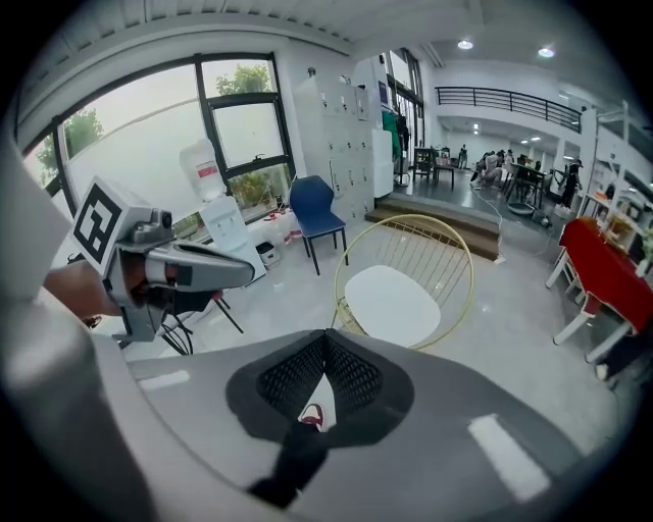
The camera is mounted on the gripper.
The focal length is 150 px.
What's the distance to the spot at 423,282 from the camera position? Report lengths in m.

Roughly 1.14 meters.

What is the depth value of the spot at 361,168? Report lengths in m.

About 1.76 meters from the camera.

Find how much deeper the spot at 390,197 is than the cushion at 393,303 in this image. Report lengths in m.

The gap is 1.80 meters.

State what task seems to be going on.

Someone seems to be operating a hand-held gripper device in an indoor space, though the exact task isn't clear.

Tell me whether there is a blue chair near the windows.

Yes, there is.

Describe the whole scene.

A fisheye view shows a bright indoor space with large dark-framed windows, a water dispenser, lockers and a few chairs on a shiny pale floor. A gripper device with a black-and-white marker is on the left, and a grey surface with a dark mesh-lined opening fills the foreground. In the background, people gather around tables on a raised area below a balcony railing.

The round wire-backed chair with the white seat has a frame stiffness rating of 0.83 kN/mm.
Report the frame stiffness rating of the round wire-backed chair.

The frame stiffness rating of the round wire-backed chair is 0.83 kN/mm.

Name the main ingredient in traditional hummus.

Chickpeas.

